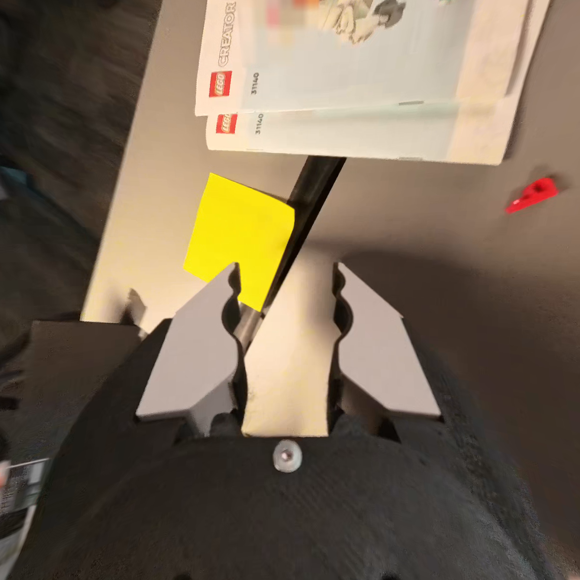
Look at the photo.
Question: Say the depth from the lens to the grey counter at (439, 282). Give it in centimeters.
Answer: 13.7

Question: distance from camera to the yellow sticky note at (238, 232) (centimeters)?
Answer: 17.7

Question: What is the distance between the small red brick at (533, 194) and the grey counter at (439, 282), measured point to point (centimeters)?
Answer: 5.5

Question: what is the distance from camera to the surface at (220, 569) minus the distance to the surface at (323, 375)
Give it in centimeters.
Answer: -13.2

